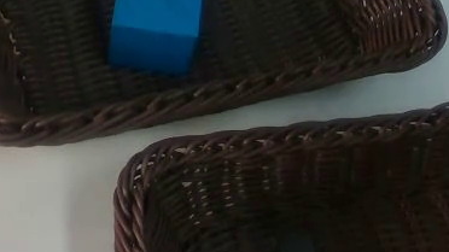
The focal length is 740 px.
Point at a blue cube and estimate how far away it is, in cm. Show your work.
Location: (156, 15)
Opposite edges: (115, 8), (199, 22)
Apparent size = sqrt((199 - 115)^2 + (22 - 8)^2) = 85 px
Real size: about 4.8 cm
Distance = focal length * real size / apparent size = 740 * 4.8 / 85 = 41.8 cm
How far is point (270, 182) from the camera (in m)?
0.420
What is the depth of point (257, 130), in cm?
40.2
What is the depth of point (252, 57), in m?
0.483
